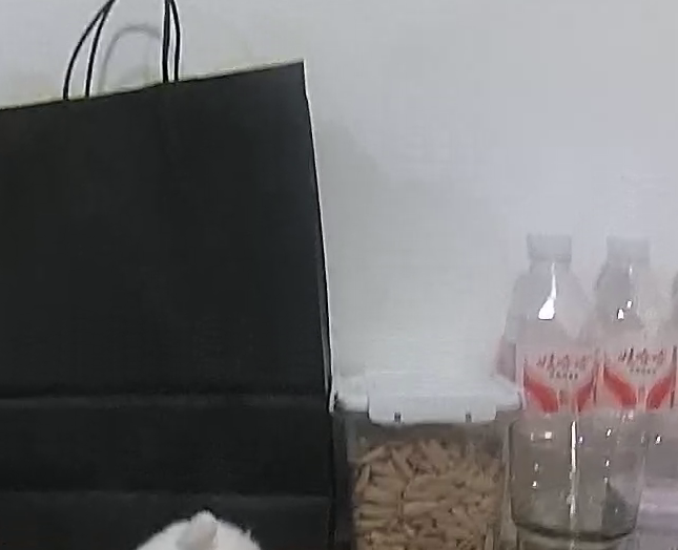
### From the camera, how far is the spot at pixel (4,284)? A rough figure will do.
About 19 in.

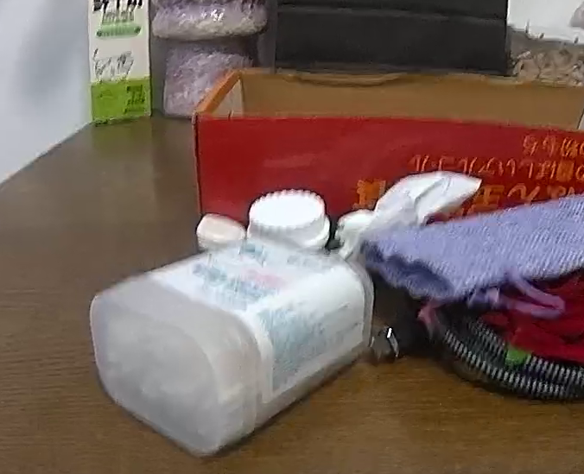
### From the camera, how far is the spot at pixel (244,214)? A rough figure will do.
About 14 in.

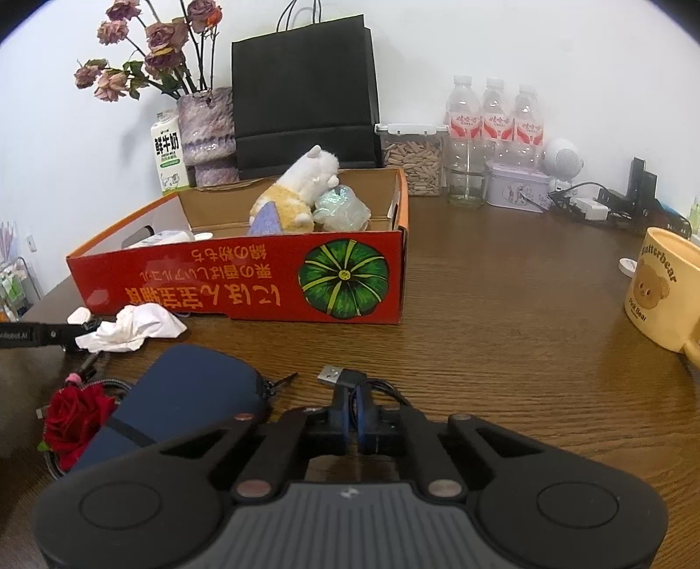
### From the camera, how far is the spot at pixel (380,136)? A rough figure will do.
About 19 in.

